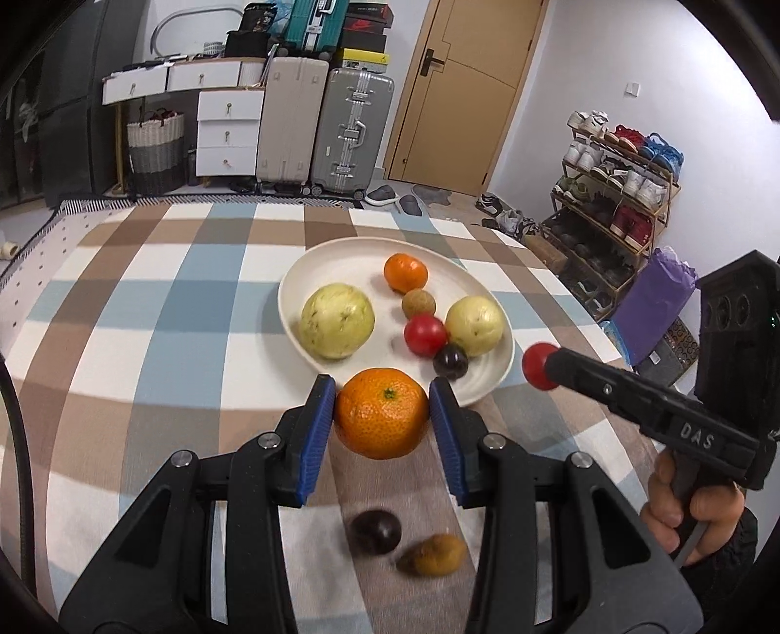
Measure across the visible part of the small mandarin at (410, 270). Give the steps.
True span ≈ 4.3 cm
Opposite edges: (385, 279), (425, 265)
Apparent span = √((425 - 385)² + (279 - 265)²) = 42 px
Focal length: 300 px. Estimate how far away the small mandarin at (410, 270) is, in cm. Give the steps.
Depth = focal length × true span / apparent span = 300 × 4.3 / 42 = 30.7 cm
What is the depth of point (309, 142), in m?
1.60
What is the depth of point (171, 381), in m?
0.18
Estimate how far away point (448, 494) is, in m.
0.17
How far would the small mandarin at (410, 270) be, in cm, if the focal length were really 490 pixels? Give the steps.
Depth = focal length × true span / apparent span = 490 × 4.3 / 42 = 50.2 cm
